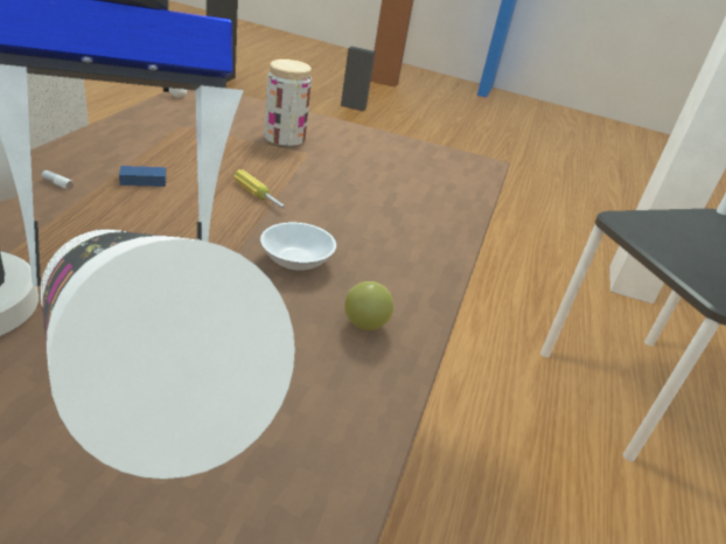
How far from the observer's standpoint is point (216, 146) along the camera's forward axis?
0.366m

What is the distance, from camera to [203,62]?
0.344 metres

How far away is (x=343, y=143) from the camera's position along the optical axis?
1.183 m

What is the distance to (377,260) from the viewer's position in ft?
2.756

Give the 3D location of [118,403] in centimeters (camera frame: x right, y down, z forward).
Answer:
(-8.5, 4.6, 20.6)

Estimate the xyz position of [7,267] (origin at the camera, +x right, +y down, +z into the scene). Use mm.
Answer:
(-388, -5, 644)

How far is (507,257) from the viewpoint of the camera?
7.386 feet

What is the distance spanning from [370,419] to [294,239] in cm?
32.2

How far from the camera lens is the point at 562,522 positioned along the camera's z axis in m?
1.316

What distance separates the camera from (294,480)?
518 mm

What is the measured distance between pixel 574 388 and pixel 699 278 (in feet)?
1.579

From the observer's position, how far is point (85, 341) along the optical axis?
200 millimetres

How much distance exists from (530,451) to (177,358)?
1.402 metres

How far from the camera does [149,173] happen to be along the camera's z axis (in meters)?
0.918

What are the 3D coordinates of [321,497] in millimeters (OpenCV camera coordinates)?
(-35, 192, 508)
